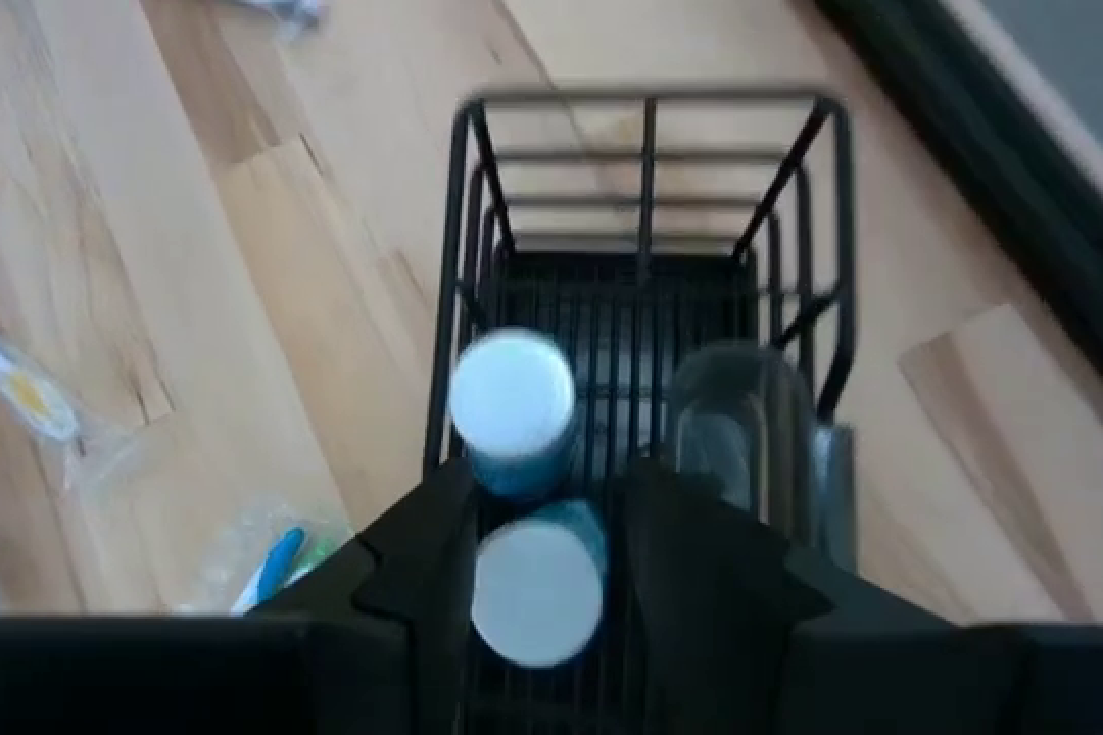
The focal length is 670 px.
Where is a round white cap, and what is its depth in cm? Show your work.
Location: (536, 605)
Endpoints: (537, 521), (537, 666)
Span in the image = 666 - 521 = 145 px
True span ≈ 2.3 cm
Distance from the camera = focal length · true span / span in the image = 670 · 2.3 / 145 = 10.6 cm
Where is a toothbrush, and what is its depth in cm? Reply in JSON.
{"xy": [31, 395], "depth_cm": 23.0}
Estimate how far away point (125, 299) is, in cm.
24.8
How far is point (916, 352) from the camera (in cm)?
20.8
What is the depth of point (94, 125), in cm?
26.7
